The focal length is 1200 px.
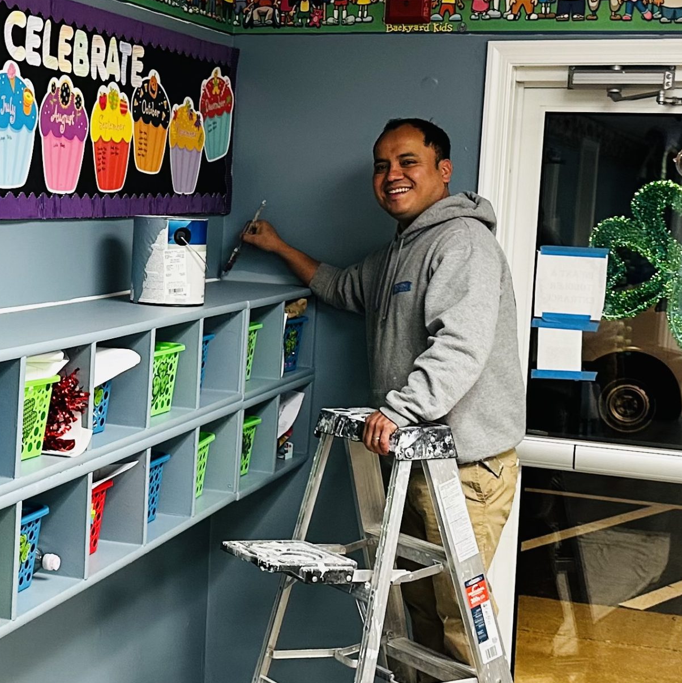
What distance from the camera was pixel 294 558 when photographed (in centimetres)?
240

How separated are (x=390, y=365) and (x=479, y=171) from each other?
1.84 feet

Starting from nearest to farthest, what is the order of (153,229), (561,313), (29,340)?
(29,340) → (153,229) → (561,313)

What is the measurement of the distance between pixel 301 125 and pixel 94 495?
1261 mm

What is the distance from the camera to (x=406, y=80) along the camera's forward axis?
3037 mm

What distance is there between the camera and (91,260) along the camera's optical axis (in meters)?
2.65

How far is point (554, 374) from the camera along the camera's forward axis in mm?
3052

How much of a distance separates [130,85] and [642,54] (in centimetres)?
121

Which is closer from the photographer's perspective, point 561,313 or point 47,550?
point 47,550

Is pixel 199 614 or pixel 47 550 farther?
pixel 199 614

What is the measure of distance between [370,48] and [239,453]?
1.09 metres

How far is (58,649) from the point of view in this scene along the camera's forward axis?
8.67 feet

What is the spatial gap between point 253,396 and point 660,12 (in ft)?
4.34

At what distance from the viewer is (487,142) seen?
2965 mm

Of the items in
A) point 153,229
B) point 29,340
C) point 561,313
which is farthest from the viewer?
point 561,313

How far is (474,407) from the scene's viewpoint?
2.74 metres

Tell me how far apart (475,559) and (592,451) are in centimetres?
67

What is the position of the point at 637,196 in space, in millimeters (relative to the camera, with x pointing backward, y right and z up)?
(-2959, 735, 360)

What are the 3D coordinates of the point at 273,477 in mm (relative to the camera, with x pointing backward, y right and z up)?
(-2963, -166, -333)

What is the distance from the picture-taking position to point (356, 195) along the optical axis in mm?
3124

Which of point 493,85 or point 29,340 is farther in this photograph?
point 493,85

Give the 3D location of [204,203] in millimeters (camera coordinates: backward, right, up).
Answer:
(-3097, -351, 353)

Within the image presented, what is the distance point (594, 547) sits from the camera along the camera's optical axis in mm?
3122
